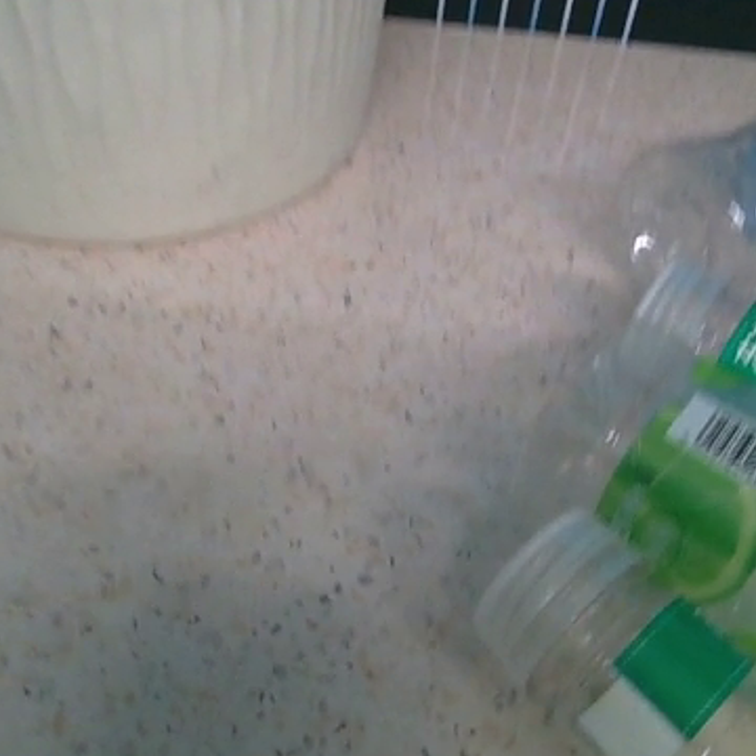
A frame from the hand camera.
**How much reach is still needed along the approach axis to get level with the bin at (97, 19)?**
About 18.4 centimetres along the axis.

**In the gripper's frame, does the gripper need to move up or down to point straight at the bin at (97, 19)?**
The gripper should go up.

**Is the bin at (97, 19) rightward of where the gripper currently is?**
no

